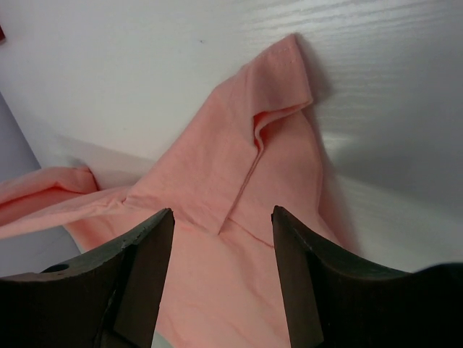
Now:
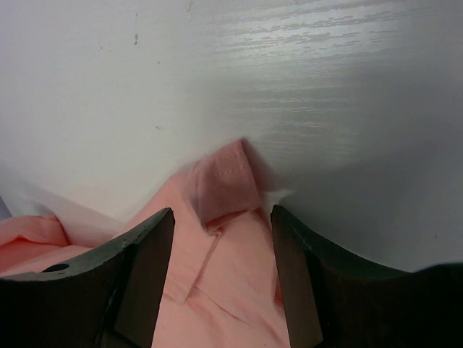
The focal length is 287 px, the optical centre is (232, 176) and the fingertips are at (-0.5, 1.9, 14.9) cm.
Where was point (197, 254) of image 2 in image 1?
[235, 178]
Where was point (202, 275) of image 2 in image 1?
[238, 204]
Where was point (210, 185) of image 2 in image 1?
[261, 79]
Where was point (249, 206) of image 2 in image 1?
[300, 103]
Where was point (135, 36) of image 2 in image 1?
out of view
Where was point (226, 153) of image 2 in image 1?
[278, 47]
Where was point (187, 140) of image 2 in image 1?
[235, 46]
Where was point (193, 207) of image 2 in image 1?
[239, 111]
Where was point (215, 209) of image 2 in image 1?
[264, 103]
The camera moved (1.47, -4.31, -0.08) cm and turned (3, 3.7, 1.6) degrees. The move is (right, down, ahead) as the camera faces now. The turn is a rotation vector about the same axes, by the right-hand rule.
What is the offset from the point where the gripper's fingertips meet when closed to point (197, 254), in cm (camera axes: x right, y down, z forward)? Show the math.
Same point in image 1: (235, 178)
Lens distortion: small
Without the rotation = (235, 178) rotated by (-3, -3.7, -1.6) degrees = (217, 193)
Parallax in y = 193 - 254 = -61 px
Pixels from centre = 193 - 176 = 17 px
Depth = (focal length * move down - pixels from centre * move ahead) / parallax = (287 * (-4.31) - 17 * (-0.08)) / (-61) = (-1236.97 - (-1.36)) / (-61) = -1235.61 / (-61) = 20.3 cm
Right of the camera = (x - centre x) * depth / focal length = (197 - 232) * 20.3 / 287 = -2.5 cm
Down from the camera = (y - centre y) * depth / focal length = (254 - 176) * 20.3 / 287 = 5.5 cm
From the fingertips = (right, down, depth) - fingertips = (-2.5, 5.5, 20.3) - (-0.5, 1.9, 14.9) = (-2.0, 3.6, 5.4) cm
Is that point where the fingertips would close? no
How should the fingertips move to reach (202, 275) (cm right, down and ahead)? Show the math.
Same point in image 1: (238, 204)
Lens distortion: small
Without the rotation = (238, 204) rotated by (-3, -3.7, -1.6) degrees = (220, 219)
Parallax in y = 219 - 275 = -56 px
Pixels from centre = 219 - 176 = 43 px
Depth = (focal length * move down - pixels from centre * move ahead) / parallax = (287 * (-4.31) - 43 * (-0.08)) / (-56) = (-1236.97 - (-3.44)) / (-56) = -1233.53 / (-56) = 22.0 cm
Right of the camera = (x - centre x) * depth / focal length = (202 - 232) * 22.0 / 287 = -2.3 cm
Down from the camera = (y - centre y) * depth / focal length = (275 - 176) * 22.0 / 287 = 7.6 cm
From the fingertips = (right, down, depth) - fingertips = (-2.3, 7.6, 22.0) - (-0.5, 1.9, 14.9) = (-1.8, 5.7, 7.1) cm
Is that point where the fingertips would close? no
